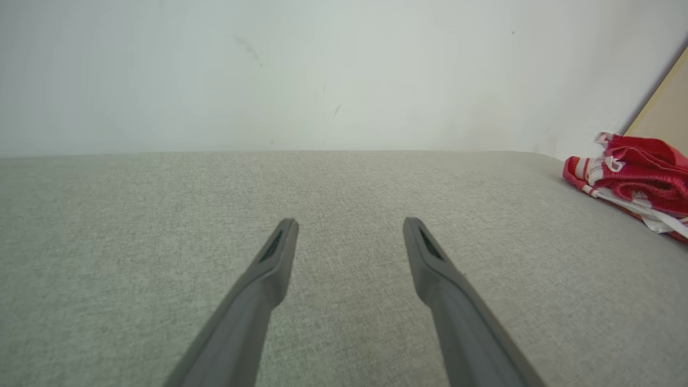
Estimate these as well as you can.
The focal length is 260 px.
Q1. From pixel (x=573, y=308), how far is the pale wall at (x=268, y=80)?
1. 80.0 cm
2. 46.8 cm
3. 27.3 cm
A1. 2

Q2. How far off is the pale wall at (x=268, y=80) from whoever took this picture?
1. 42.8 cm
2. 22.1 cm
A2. 1

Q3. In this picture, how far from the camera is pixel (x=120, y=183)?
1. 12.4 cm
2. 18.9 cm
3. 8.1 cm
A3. 2

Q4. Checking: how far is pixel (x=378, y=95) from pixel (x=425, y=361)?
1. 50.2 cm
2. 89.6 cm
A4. 1

